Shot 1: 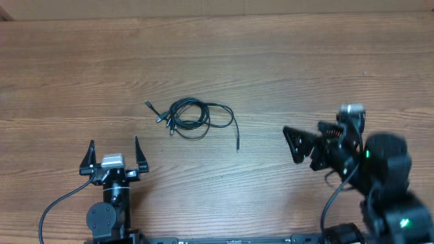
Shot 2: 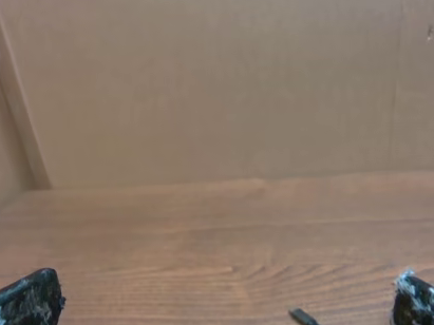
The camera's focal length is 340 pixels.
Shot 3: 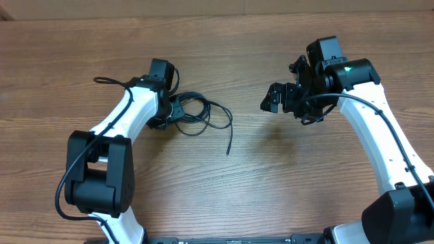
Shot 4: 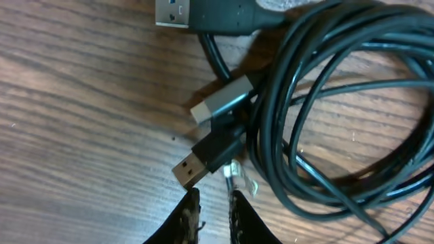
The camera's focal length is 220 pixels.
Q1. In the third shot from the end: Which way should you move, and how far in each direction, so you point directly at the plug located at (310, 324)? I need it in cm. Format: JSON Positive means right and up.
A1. {"right_cm": 7.3, "up_cm": -19.9}

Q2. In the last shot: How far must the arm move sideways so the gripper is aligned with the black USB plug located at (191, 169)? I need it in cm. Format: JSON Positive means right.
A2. {"right_cm": -1.1}

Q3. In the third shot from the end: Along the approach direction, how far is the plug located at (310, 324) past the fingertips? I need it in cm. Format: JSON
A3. {"result_cm": 15.2}

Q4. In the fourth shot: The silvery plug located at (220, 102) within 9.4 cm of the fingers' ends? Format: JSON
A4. {"result": true}

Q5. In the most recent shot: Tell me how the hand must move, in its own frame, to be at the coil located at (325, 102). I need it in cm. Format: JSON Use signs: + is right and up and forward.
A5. {"right_cm": 5.6, "up_cm": 3.2, "forward_cm": 3.5}

